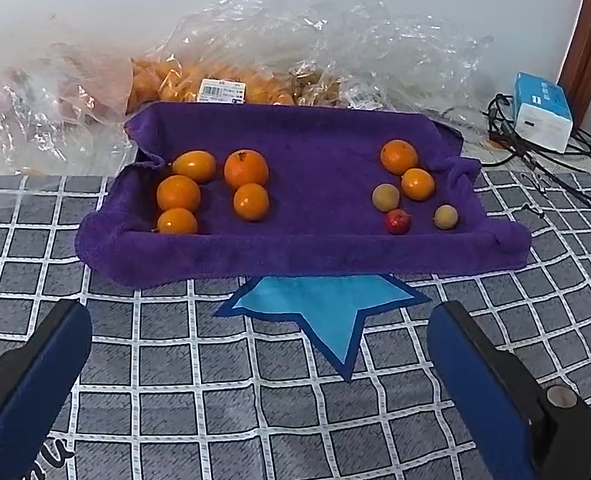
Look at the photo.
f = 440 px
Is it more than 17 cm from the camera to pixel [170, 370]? Yes
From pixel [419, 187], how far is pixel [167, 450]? About 32.9 cm.
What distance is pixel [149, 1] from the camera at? About 50.5 cm.
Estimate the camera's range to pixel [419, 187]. It's roughly 42.9 cm from the lens.
